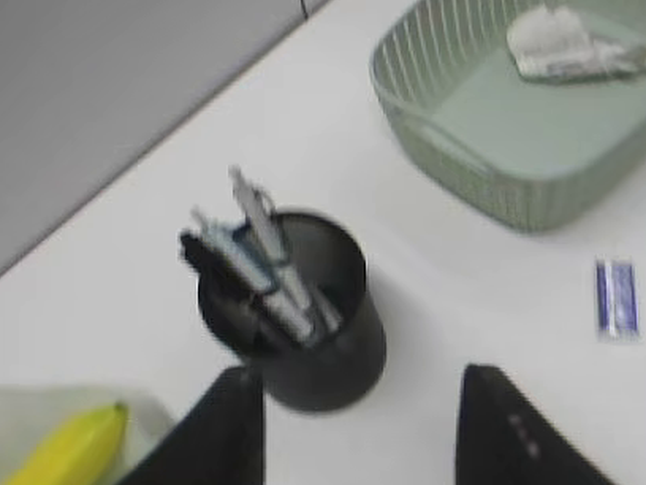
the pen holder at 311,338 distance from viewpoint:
39 centimetres
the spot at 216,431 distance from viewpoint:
10 centimetres
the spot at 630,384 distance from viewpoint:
41 centimetres
